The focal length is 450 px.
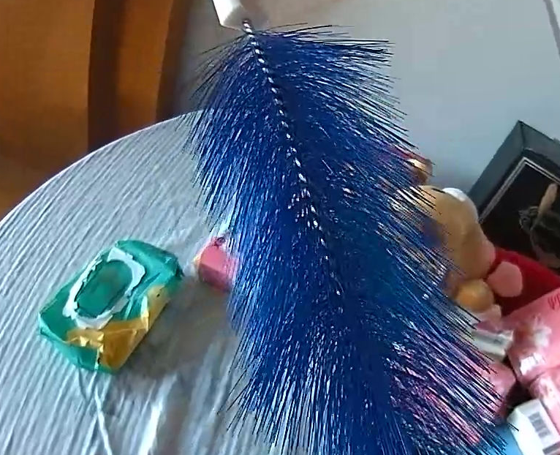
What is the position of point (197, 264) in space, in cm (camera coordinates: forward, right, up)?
(46.6, -8.6, -3.5)

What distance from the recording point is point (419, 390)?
3.29 inches

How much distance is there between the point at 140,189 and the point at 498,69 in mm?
537

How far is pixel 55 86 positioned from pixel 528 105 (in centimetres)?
78.7

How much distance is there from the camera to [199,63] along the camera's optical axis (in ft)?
2.583

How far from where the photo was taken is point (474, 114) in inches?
26.20

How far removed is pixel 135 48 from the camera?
2.255 feet

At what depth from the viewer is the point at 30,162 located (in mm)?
860

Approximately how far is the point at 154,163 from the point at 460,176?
495mm

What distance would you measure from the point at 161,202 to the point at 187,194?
0.124ft

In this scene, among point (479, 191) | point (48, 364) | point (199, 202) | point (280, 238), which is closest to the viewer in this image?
point (280, 238)

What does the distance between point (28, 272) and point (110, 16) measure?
16.91 inches

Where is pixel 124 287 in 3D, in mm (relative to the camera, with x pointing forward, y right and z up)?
(437, -158, -52)

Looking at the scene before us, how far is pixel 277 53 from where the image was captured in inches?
4.67

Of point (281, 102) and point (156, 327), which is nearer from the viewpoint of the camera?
point (281, 102)

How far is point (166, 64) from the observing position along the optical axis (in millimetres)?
709

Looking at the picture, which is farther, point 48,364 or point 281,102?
point 48,364

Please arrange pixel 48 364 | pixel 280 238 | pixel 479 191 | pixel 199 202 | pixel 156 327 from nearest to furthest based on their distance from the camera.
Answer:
pixel 280 238 < pixel 48 364 < pixel 156 327 < pixel 199 202 < pixel 479 191

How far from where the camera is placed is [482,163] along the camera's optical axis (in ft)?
2.314

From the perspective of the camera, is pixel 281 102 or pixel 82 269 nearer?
pixel 281 102

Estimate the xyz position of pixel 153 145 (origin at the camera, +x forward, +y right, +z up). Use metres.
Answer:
(0.656, -0.192, 0.128)

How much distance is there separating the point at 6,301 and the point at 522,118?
742mm

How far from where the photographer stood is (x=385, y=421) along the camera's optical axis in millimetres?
79
